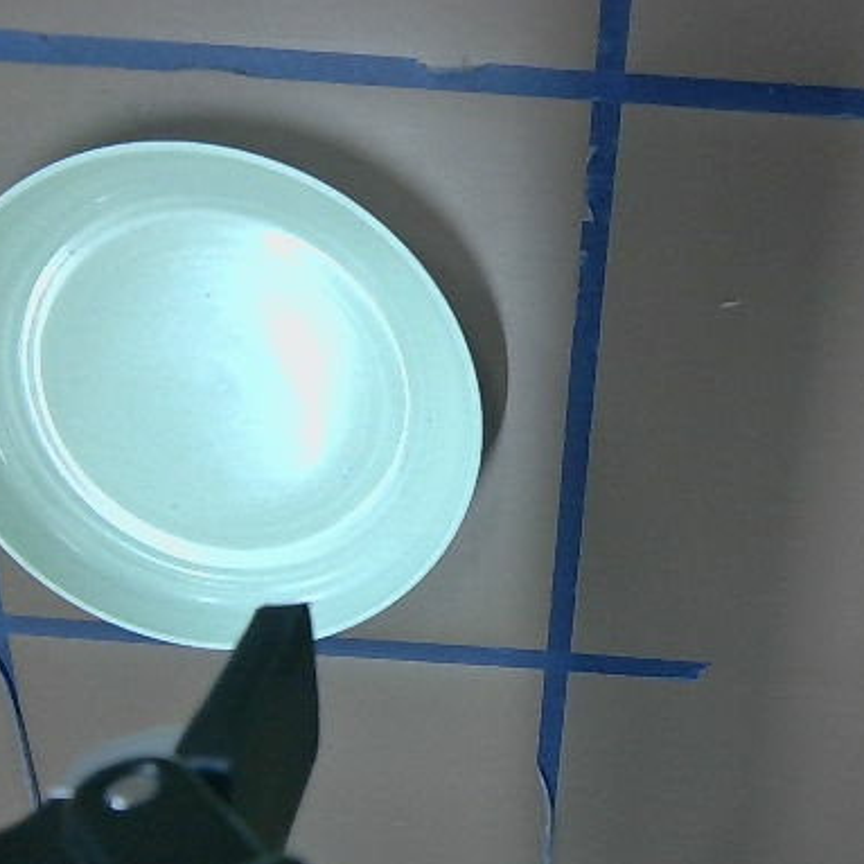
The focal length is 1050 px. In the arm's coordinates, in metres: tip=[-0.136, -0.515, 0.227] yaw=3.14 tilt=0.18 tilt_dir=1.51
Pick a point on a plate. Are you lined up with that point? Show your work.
Plate: at (201, 386)
Spot straight below the gripper: (603, 240)
Error right in the image: about -0.149 m
Error up in the image: about -0.052 m
Image right, in the arm's axes = (cos(yaw), sin(yaw)) = (cos(3.14), sin(3.14)) = (-1.000, 0.002)
Image up, in the arm's axes = (-sin(yaw), cos(yaw)) = (-0.002, -1.000)
Move = error right * image right + error up * image up = -0.149 * (-1.000, 0.002) + (-0.052) * (-0.002, -1.000) = (0.149, 0.052) m
Goal = tip + move = (-0.136, -0.515) + (0.149, 0.052) = (0.013, -0.463) m
Length of the move = sqrt(0.149^2 + 0.052^2) = 0.158 m
Lined up (within 0.02 m)? 0.158 >= 0.02, so no
